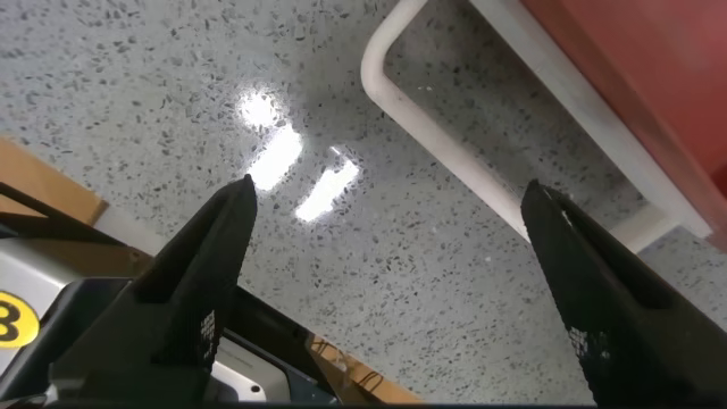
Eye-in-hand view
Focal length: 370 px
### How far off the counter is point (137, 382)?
13.7 centimetres

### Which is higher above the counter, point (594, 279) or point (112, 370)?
point (112, 370)

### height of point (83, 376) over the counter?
13.4 centimetres

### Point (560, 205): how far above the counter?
8.4 centimetres

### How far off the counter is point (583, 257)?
10.3 centimetres

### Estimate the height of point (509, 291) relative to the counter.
0.0 centimetres

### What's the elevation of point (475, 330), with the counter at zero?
0.0 centimetres

